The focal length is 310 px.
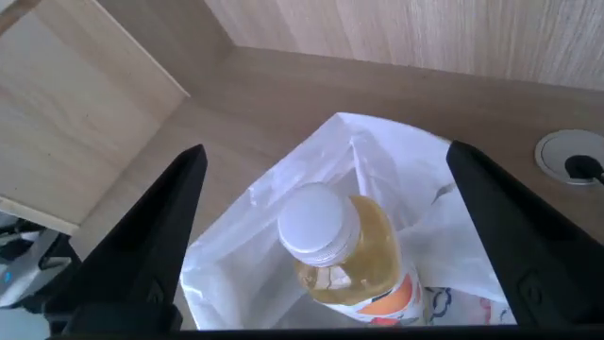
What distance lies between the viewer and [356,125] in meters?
0.301

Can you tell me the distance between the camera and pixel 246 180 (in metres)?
0.425

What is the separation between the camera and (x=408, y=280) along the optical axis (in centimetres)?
19.9

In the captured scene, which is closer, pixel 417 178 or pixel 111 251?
pixel 111 251

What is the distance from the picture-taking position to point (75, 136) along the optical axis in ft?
1.592

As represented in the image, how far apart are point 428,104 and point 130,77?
0.467m

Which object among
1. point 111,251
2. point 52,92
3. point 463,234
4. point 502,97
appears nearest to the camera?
point 111,251

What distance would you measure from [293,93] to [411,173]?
267 mm

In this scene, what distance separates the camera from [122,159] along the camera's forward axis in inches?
21.50

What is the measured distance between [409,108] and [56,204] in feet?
1.844

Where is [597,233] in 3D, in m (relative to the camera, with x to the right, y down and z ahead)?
(0.241, 0.053, 0.248)

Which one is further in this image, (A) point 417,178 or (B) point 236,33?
(B) point 236,33

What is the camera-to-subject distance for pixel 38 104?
0.441m

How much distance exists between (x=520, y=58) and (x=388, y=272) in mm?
274

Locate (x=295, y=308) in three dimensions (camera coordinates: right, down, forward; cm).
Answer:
(-0.5, 13.6, 29.7)

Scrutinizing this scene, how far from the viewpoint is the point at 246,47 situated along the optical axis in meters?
0.589

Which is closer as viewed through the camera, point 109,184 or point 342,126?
point 342,126

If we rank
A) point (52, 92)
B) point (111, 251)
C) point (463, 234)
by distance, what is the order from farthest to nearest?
point (52, 92), point (463, 234), point (111, 251)

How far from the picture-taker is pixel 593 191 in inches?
10.54

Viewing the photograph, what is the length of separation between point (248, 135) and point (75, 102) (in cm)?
27.1

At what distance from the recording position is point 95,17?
0.452 m

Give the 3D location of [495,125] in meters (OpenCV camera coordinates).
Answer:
(0.214, -0.048, 0.337)

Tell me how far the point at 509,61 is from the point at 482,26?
0.047 metres
